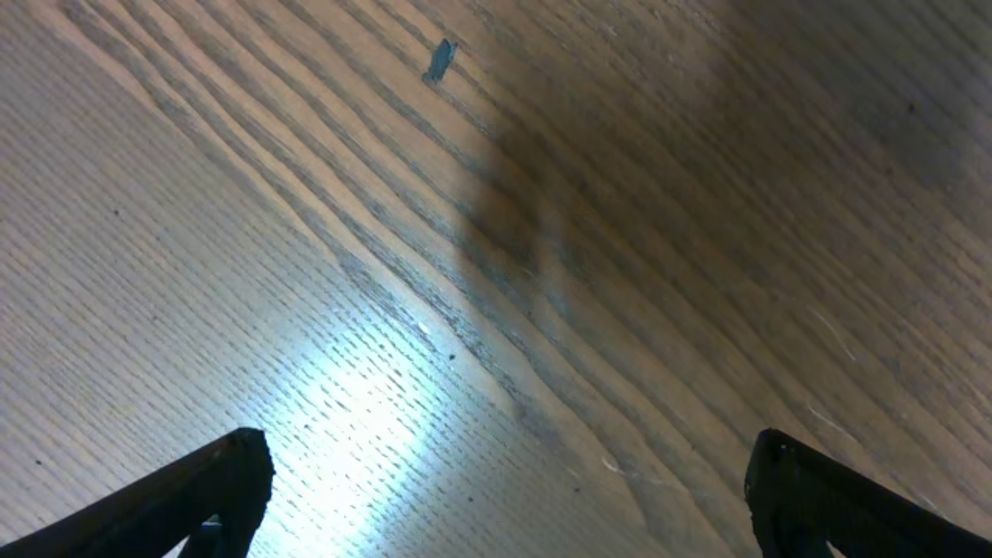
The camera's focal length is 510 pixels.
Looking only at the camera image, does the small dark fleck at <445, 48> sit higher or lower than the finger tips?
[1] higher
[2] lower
1
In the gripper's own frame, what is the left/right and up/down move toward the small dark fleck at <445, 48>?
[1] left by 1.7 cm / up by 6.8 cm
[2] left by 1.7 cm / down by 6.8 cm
1
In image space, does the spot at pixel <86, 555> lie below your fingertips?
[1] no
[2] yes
2
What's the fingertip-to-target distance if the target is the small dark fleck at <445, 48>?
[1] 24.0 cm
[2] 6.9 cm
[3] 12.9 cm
3
